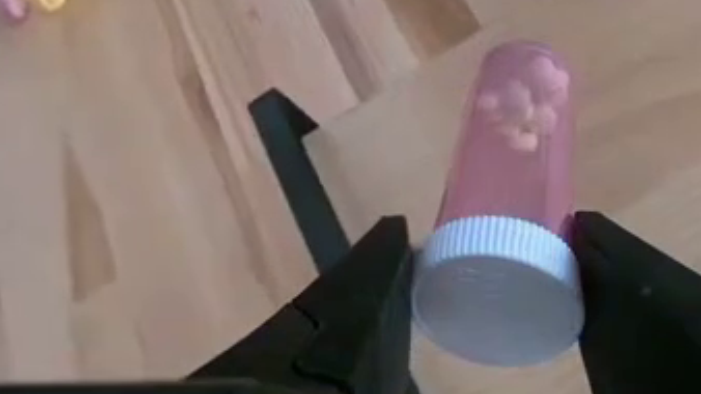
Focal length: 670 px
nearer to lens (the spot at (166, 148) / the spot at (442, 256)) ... The spot at (442, 256)
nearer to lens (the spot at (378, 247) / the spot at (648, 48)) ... The spot at (378, 247)
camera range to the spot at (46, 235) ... 0.467 meters
